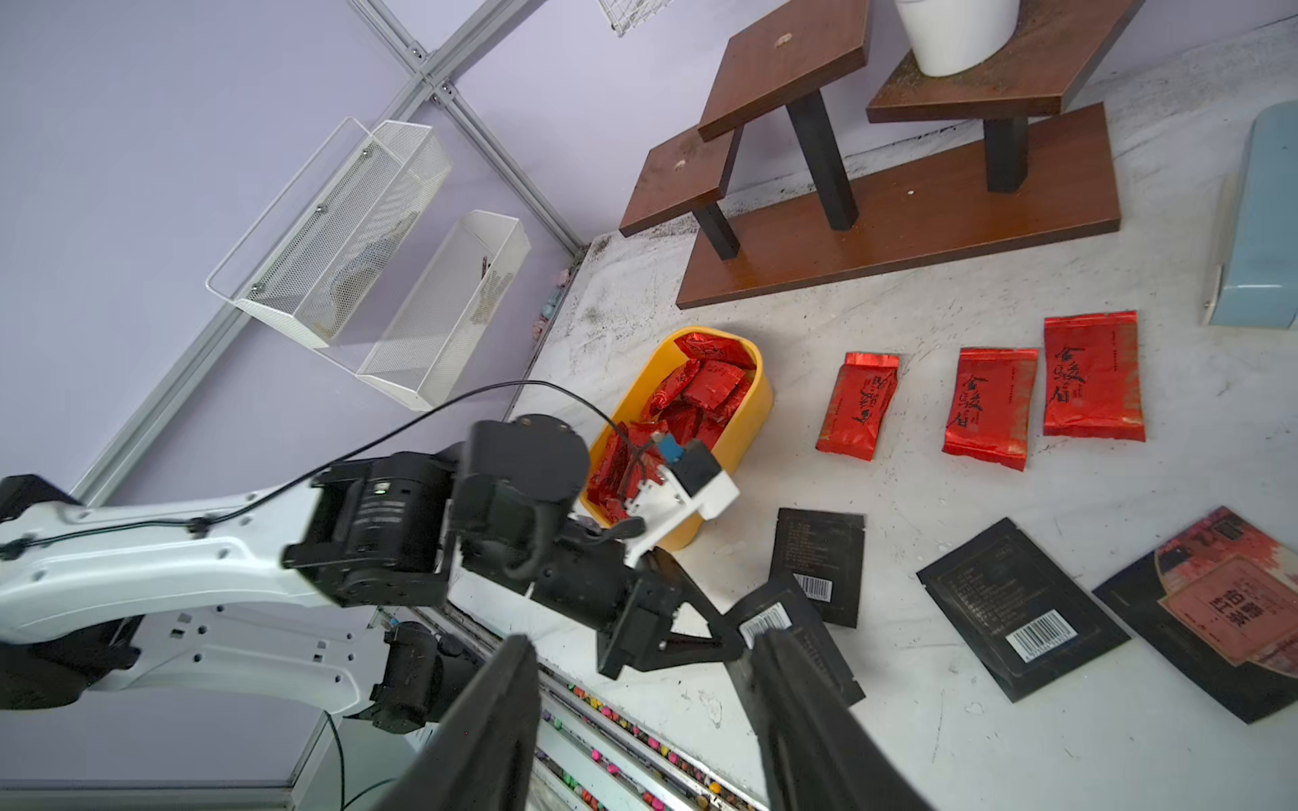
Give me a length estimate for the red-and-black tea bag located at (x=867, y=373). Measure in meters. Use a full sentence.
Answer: Based on the photo, the length of the red-and-black tea bag located at (x=867, y=373) is estimated at 0.105 meters.
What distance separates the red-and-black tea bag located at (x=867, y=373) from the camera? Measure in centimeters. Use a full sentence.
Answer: The range from the camera to the red-and-black tea bag located at (x=867, y=373) is 45.3 centimeters.
